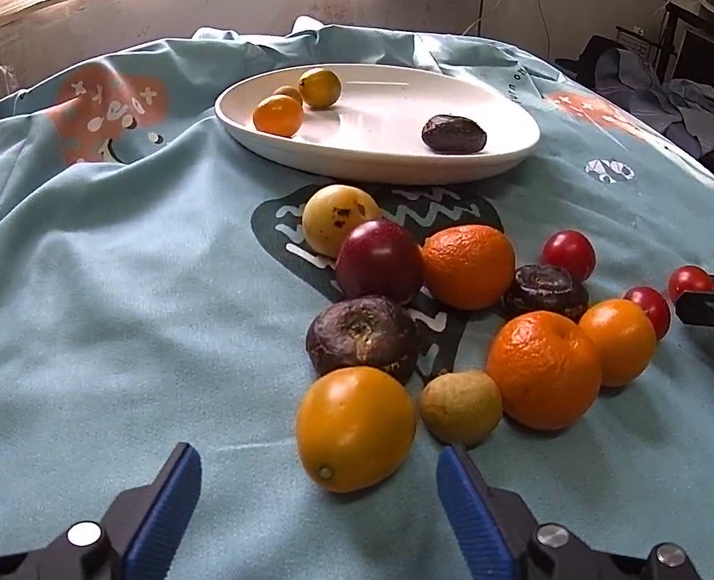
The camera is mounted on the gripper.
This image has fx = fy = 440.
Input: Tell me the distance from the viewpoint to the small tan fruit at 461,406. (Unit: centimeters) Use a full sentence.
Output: Looking through the camera, the small tan fruit at 461,406 is about 13.9 cm away.
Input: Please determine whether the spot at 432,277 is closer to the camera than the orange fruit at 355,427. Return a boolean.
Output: false
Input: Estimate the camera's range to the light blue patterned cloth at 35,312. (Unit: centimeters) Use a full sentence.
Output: Measured from the camera, the light blue patterned cloth at 35,312 is 17.4 cm away.
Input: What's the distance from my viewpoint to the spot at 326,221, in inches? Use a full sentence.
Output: The estimated depth of the spot at 326,221 from the camera is 8.0 in.
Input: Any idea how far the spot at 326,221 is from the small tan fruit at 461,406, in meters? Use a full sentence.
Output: The real-world distance between the spot at 326,221 and the small tan fruit at 461,406 is approximately 0.108 m.
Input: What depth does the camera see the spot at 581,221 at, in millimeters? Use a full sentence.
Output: The camera sees the spot at 581,221 at a depth of 262 mm.
